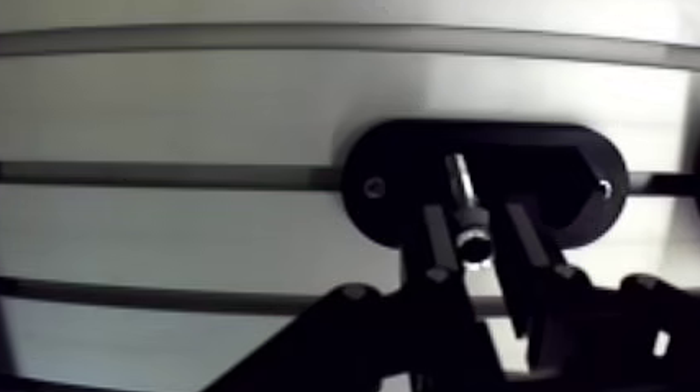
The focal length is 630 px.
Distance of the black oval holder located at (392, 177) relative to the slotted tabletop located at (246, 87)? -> I'd say 59 millimeters.
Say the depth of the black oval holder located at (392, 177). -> 213 millimeters, roughly.
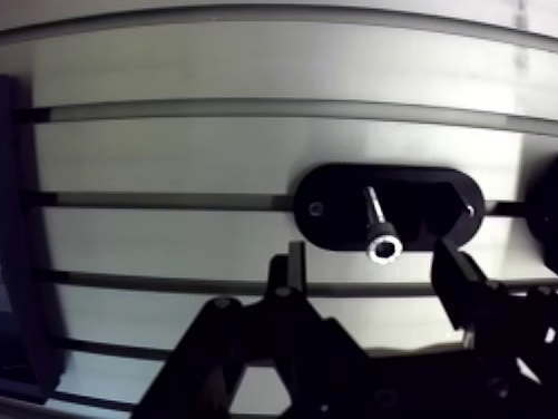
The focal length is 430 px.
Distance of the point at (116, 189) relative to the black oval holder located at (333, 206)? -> I'd say 119 millimeters.
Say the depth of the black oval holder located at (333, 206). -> 216 millimeters, roughly.
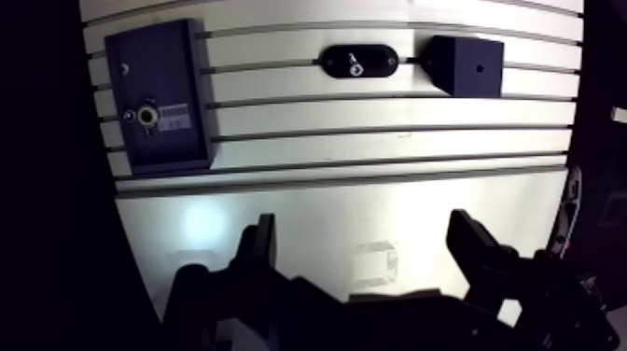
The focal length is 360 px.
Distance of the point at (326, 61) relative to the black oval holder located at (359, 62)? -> I'd say 44 millimeters.
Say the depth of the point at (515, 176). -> 532 millimeters, roughly.
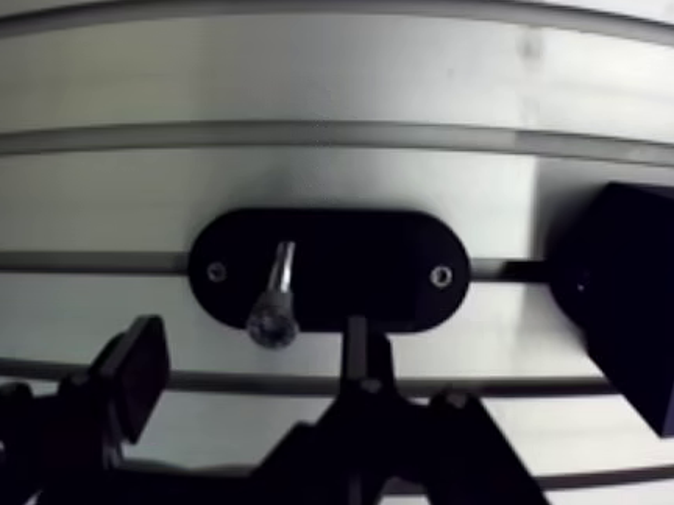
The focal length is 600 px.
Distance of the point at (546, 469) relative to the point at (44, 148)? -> I'd say 259 millimeters.
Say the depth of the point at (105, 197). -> 223 millimeters, roughly.
